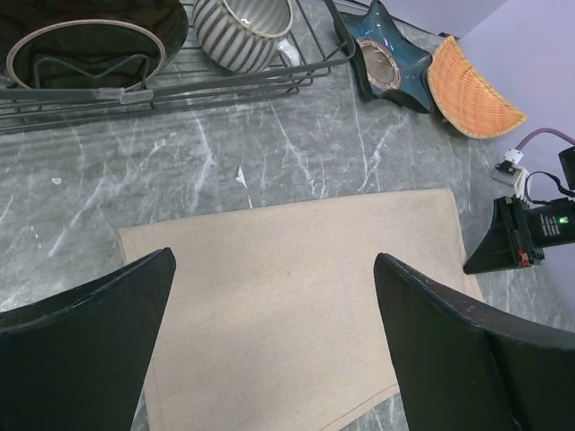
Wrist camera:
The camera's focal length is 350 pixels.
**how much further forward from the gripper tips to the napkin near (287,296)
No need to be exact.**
Around 4 in.

